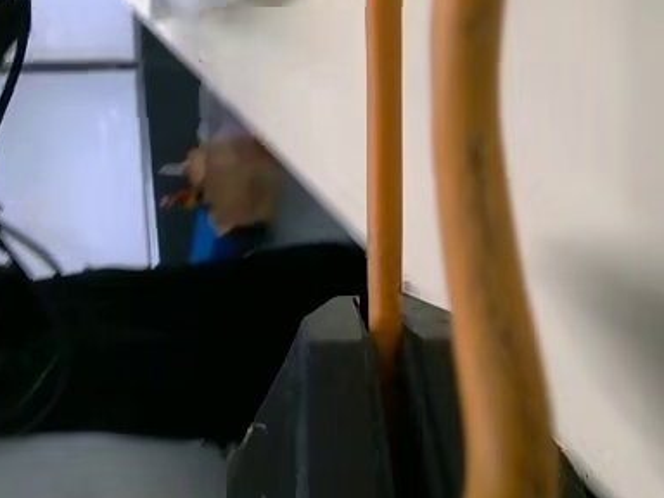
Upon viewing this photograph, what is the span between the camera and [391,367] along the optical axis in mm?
75

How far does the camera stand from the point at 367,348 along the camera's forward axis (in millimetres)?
74

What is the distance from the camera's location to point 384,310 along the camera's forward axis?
0.257 feet

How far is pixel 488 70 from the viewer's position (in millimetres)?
55

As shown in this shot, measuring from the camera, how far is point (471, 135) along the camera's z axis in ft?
0.18

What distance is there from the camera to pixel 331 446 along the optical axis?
0.203ft

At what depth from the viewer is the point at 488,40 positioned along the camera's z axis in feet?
0.18

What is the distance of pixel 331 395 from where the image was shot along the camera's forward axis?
2.64 inches
